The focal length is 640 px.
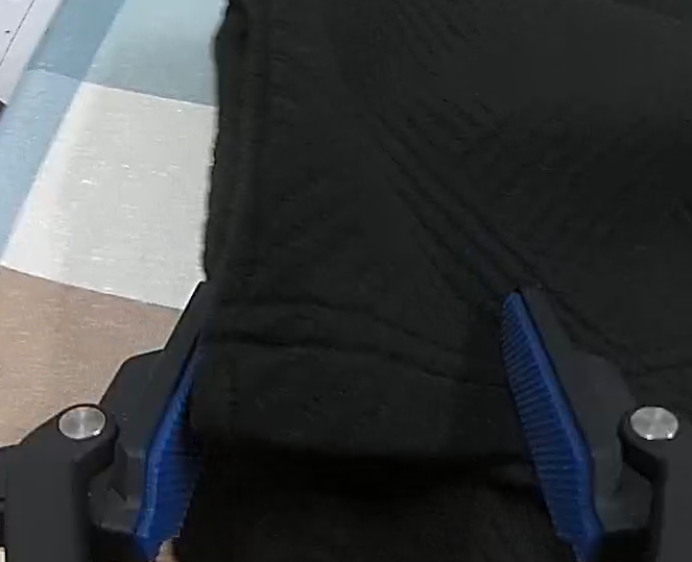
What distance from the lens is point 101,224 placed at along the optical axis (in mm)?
180

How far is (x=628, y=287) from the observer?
0.520 ft

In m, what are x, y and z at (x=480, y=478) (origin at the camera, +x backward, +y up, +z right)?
(-0.134, -0.043, 0.028)

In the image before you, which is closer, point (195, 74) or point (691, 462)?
point (691, 462)

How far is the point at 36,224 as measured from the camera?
0.575 feet

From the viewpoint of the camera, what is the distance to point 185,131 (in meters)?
0.204

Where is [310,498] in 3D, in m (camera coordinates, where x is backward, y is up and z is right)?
(-0.129, -0.046, -0.007)

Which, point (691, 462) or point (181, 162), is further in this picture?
point (181, 162)

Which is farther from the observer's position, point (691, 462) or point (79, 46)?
point (79, 46)

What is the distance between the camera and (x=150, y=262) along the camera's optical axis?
0.178 meters

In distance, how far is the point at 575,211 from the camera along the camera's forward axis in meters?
0.162

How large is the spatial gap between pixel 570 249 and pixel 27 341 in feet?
0.469

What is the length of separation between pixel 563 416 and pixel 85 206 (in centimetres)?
15.0

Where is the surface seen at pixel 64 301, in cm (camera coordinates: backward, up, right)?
(-16.6, -0.8, -7.6)

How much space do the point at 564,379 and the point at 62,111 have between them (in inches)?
7.09

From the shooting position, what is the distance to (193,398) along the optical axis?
0.311 feet

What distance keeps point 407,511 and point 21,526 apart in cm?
8.6

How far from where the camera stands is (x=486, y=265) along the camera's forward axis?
5.90 inches

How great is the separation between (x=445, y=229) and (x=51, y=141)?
0.130 meters

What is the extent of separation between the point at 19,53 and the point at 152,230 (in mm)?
998

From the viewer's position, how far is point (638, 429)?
0.077 m
